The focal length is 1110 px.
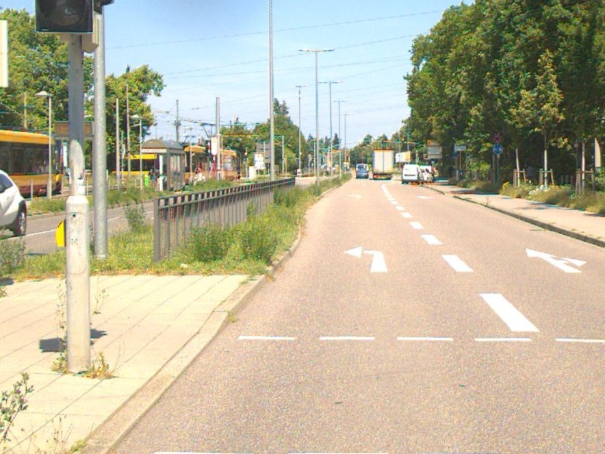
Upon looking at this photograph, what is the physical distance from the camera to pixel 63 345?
911 centimetres

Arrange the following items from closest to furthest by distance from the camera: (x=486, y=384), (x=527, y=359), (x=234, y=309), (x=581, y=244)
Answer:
(x=486, y=384) < (x=527, y=359) < (x=234, y=309) < (x=581, y=244)

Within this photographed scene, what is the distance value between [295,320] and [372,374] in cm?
283

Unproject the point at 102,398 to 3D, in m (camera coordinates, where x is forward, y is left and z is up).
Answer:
(7.16, 1.25, -1.02)

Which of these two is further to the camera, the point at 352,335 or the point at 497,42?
the point at 497,42

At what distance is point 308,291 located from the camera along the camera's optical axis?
1353 cm

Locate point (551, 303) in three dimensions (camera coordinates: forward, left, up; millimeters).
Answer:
(12211, -2781, -814)

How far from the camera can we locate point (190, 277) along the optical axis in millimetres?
14358

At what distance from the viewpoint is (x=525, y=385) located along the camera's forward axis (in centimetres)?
760

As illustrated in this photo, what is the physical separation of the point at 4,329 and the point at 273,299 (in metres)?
3.66

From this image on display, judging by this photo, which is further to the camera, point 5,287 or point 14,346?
point 5,287

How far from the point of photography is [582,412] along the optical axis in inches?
270

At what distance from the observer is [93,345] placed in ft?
28.5

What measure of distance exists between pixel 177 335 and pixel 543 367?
3.21m

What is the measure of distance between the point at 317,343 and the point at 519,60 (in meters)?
50.3

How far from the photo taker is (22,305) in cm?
1190

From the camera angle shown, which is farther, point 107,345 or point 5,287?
point 5,287

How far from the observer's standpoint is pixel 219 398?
7.33m

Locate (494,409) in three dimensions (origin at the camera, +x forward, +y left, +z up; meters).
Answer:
(6.94, -1.21, -1.09)

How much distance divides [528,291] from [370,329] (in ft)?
12.2

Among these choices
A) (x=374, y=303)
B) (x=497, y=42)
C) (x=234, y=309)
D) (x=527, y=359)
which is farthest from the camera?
(x=497, y=42)

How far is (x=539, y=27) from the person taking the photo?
58053 mm

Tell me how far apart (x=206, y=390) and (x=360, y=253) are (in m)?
12.1
